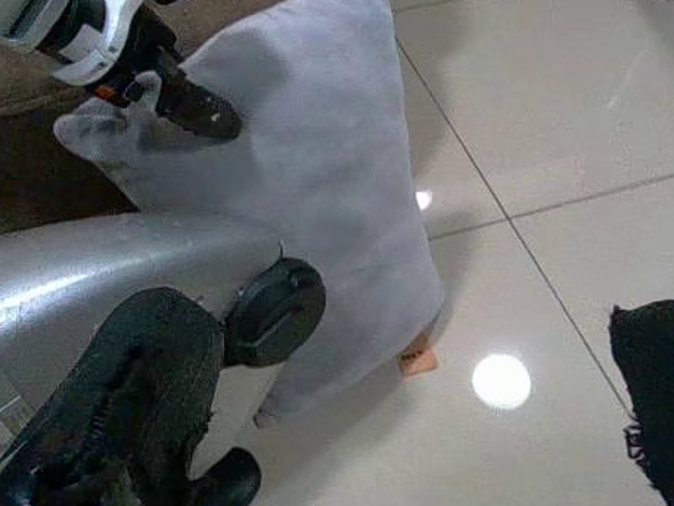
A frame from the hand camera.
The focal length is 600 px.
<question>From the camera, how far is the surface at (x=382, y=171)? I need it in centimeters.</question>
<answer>52.3</answer>
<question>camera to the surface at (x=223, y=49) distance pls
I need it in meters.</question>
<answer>0.414</answer>
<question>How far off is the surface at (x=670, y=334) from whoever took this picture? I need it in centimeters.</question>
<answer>8.5</answer>
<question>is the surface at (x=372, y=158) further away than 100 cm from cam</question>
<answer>no</answer>
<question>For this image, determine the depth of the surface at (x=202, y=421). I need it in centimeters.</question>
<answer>9.6</answer>
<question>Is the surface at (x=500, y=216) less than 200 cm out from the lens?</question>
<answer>yes</answer>
